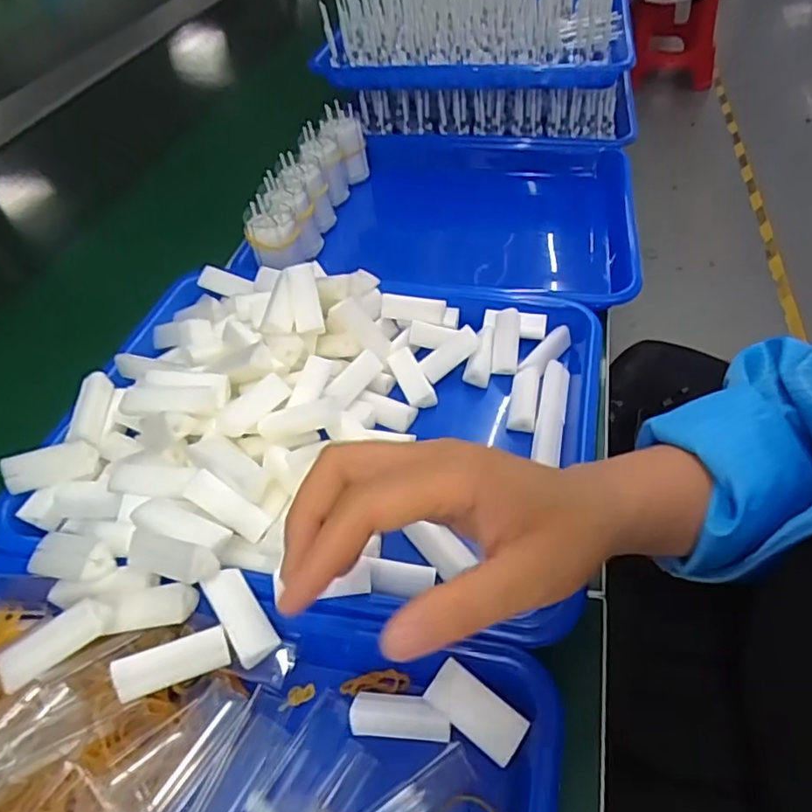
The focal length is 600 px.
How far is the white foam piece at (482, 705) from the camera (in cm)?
26.3
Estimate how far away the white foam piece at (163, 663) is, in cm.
26.5
